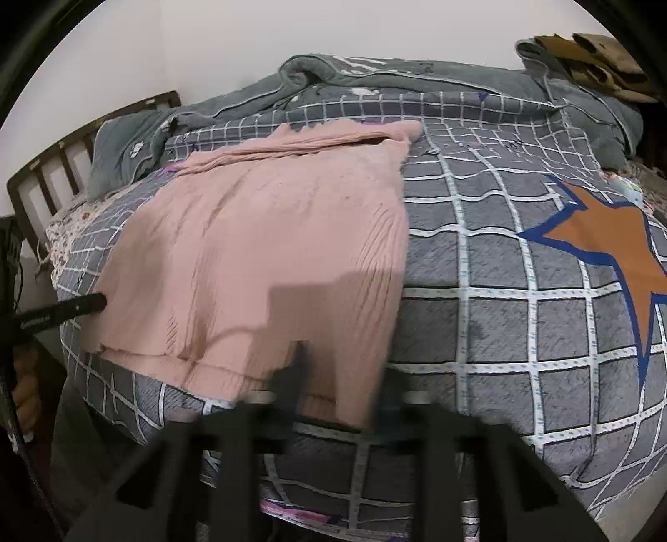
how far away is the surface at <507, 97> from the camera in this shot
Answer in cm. I'd estimate 32.5 cm.
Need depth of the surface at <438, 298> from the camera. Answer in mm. Its depth is about 121 mm.
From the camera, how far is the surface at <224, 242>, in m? Somewhere near 0.158 m.
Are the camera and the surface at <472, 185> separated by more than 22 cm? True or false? false
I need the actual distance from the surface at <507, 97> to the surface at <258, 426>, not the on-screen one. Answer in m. I get 0.607 m.
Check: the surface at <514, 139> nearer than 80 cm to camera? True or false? true
